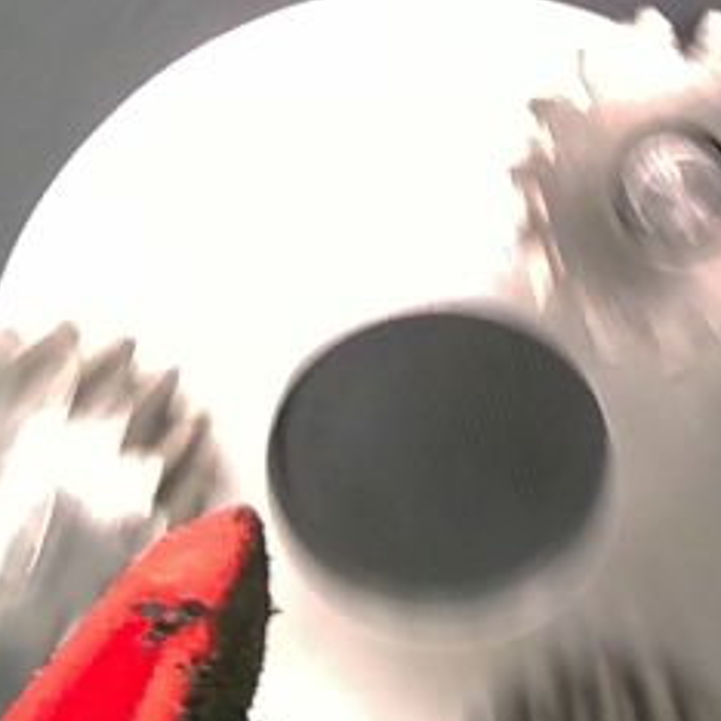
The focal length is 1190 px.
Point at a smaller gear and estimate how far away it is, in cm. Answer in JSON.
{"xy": [688, 192], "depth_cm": 15.9}
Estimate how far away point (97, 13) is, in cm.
15.9
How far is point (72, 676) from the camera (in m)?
0.071
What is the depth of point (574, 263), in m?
0.160
